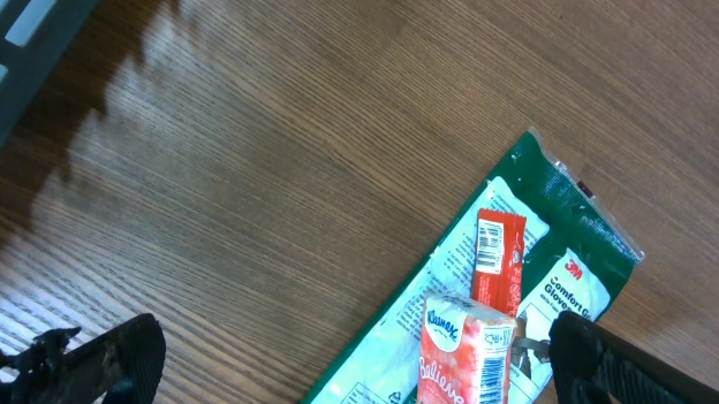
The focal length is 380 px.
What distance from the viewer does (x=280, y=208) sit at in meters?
0.228

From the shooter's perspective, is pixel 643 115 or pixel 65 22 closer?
pixel 65 22

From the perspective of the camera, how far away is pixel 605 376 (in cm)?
7.2

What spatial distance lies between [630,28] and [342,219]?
0.262 metres

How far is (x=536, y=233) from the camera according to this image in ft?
0.826

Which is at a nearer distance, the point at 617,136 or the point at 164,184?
the point at 164,184

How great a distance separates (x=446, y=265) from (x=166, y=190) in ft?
0.574

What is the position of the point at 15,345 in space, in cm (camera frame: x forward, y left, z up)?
(20.2, 18.7, -7.8)

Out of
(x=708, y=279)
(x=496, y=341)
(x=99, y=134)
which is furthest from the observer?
(x=708, y=279)

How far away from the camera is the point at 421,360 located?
8.64 inches

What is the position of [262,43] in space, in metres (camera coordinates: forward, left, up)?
(0.224, 0.059, 0.096)

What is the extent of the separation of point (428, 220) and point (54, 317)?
22.5 cm

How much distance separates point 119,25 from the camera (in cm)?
20.8

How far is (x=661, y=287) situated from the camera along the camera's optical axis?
0.290 meters

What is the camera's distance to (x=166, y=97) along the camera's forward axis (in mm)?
214

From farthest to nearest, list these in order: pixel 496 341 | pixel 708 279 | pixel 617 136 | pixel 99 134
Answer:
pixel 708 279
pixel 617 136
pixel 99 134
pixel 496 341

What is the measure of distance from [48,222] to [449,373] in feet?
0.764

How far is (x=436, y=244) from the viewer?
24.1 centimetres

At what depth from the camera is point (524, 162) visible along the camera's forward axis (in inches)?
10.15

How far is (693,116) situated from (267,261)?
1.124ft

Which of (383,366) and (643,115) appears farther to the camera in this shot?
(643,115)

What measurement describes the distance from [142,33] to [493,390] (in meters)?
0.272

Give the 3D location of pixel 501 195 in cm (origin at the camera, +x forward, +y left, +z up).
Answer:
(25.0, -9.5, 0.5)
